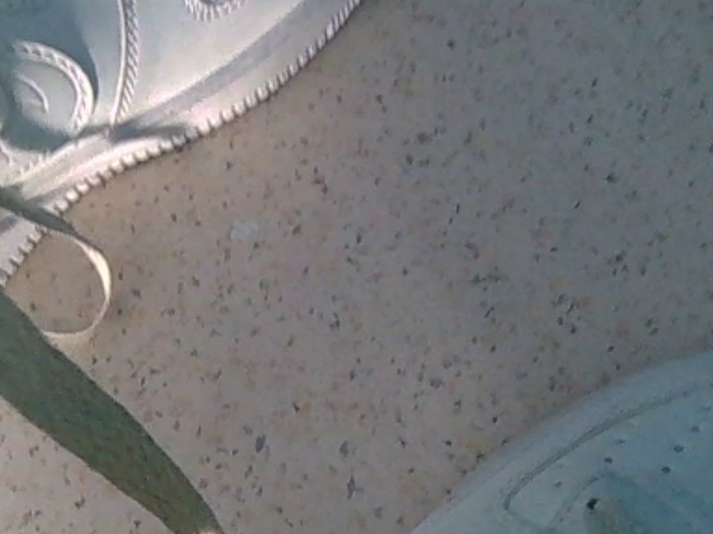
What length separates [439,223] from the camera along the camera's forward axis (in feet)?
0.811

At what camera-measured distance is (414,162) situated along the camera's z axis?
0.838ft

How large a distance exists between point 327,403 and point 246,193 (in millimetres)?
79

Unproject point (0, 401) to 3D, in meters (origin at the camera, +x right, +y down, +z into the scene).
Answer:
(-0.120, 0.045, 0.232)

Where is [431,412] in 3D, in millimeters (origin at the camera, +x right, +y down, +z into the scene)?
(23, 45, 226)

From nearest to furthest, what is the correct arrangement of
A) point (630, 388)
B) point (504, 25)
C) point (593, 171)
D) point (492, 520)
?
1. point (492, 520)
2. point (630, 388)
3. point (593, 171)
4. point (504, 25)

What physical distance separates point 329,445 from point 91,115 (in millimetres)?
123

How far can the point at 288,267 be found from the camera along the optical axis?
244 mm

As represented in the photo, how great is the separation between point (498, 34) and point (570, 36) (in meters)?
0.025

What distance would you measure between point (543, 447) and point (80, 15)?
16.6 cm

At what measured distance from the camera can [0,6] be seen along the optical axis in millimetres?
184

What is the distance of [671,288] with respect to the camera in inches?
9.31

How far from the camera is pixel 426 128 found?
0.852ft

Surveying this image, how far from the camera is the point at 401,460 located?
0.725ft

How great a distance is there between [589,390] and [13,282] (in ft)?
0.640

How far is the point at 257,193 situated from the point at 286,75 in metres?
0.045

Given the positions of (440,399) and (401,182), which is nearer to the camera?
(440,399)

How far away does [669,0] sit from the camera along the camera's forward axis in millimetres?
272

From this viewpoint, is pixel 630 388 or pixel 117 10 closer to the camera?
pixel 630 388

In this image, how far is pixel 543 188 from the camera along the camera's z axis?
250mm

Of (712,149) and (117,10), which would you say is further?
(712,149)

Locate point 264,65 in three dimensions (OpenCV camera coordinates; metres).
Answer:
(-0.032, -0.068, 0.250)

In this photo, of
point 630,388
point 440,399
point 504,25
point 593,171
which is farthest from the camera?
point 504,25
